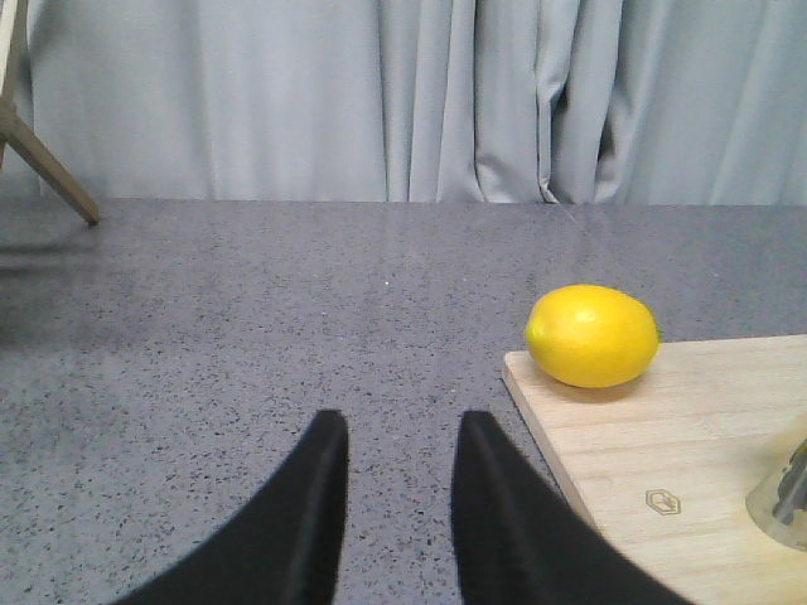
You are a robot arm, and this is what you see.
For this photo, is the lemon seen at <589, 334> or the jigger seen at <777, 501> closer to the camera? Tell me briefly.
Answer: the jigger
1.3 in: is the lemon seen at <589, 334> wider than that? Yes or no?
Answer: Yes
